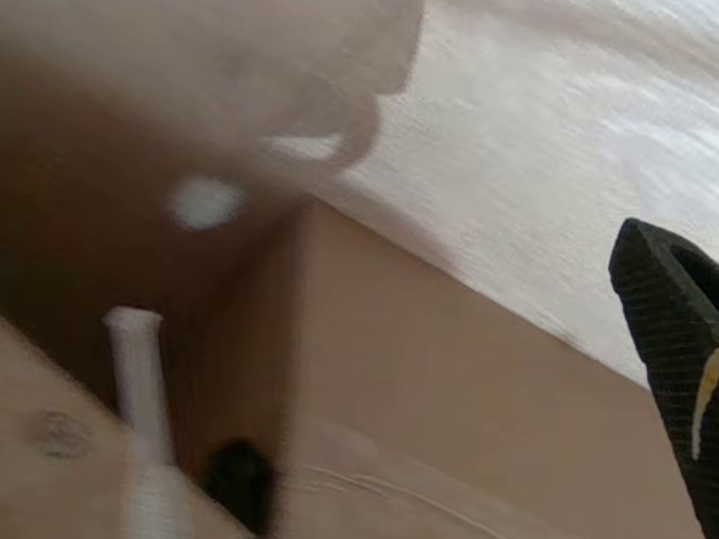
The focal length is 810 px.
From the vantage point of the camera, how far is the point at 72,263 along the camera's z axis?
31.4cm

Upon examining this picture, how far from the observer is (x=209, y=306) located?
0.312 metres

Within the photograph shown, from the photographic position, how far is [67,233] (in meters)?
0.307

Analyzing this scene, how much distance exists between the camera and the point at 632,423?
12.08 inches

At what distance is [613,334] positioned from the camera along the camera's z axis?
0.325 metres

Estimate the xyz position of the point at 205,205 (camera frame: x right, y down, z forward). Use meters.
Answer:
(-0.058, -0.024, 0.297)

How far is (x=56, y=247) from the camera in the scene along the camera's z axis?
31.1 centimetres

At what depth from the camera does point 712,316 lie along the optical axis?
10.9cm

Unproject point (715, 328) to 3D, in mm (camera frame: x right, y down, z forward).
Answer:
(43, 7, 106)

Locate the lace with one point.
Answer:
(141, 408)

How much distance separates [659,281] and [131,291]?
0.776 ft

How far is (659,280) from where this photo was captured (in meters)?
0.122

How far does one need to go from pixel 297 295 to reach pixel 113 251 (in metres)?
0.104
